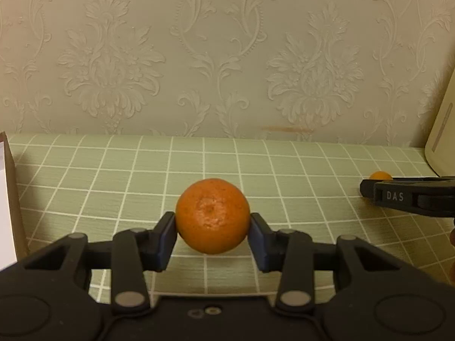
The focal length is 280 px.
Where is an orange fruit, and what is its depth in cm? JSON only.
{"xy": [213, 211], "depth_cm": 13.6}
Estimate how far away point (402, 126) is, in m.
0.384
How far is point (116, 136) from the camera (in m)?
0.334
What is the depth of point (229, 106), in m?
0.357
